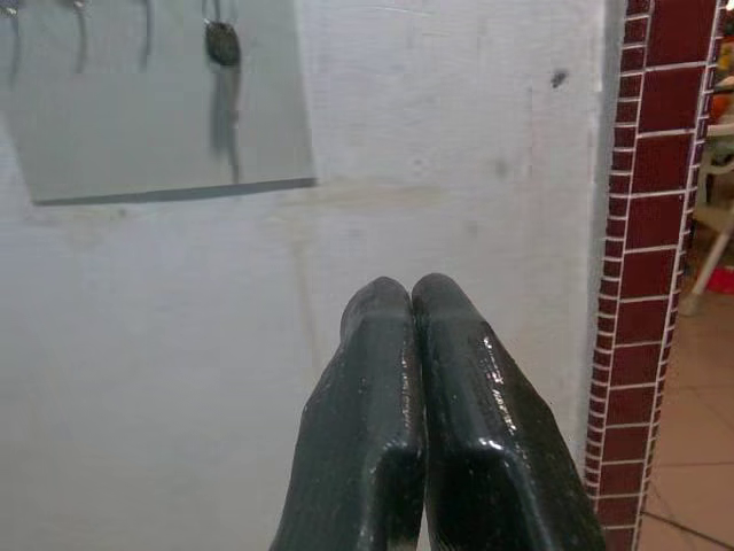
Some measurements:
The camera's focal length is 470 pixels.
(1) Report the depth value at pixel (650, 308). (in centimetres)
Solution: Estimated at 43.5 cm.
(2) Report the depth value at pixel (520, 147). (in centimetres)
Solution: Estimated at 41.6 cm.
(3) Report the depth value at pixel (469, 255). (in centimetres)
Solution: Estimated at 45.5 cm.
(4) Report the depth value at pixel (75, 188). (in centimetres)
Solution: Estimated at 44.4 cm.
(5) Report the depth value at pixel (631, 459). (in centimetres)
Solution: Estimated at 50.0 cm.
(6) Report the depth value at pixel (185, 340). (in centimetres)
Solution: Estimated at 50.5 cm.
